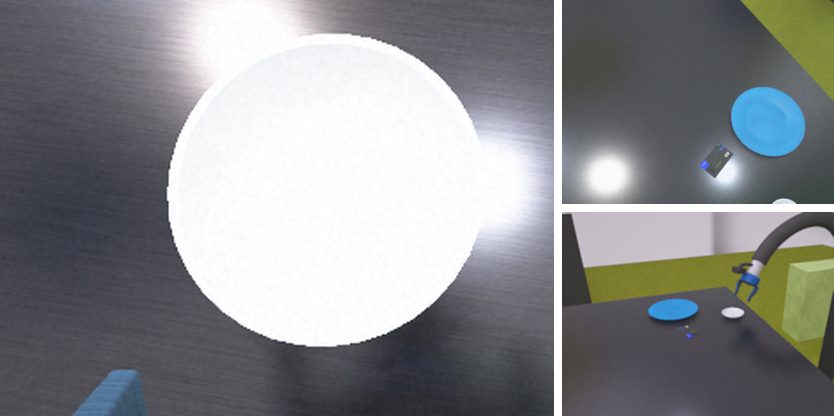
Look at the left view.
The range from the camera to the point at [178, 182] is 17.2 cm.
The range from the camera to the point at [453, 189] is 15.8 cm.
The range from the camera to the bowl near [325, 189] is 17.4 cm.
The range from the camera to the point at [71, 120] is 20.3 cm.
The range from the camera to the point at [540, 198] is 16.1 cm.
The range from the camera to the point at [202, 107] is 17.5 cm.
